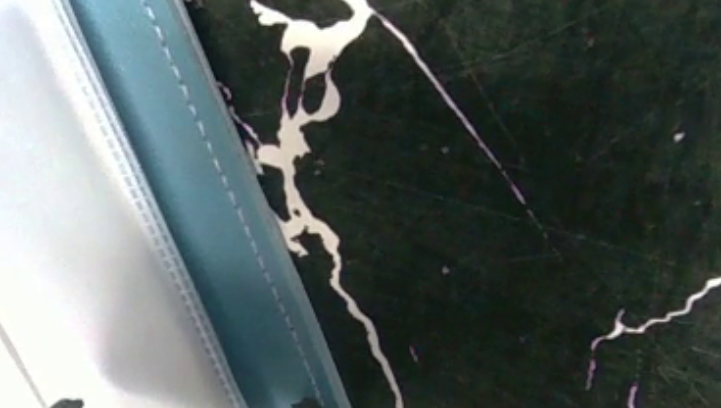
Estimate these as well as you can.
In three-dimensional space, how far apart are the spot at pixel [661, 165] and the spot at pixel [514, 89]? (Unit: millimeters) That's roughly 19 mm.
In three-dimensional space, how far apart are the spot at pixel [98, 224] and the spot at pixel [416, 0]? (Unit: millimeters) That's roughly 65 mm.
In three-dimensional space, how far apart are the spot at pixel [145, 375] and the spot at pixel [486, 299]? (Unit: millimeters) That's roughly 67 mm.
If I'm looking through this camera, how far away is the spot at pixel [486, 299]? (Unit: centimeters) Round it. About 13 cm.
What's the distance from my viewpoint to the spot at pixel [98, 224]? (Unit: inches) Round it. 6 in or so.
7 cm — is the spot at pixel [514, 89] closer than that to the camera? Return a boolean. false
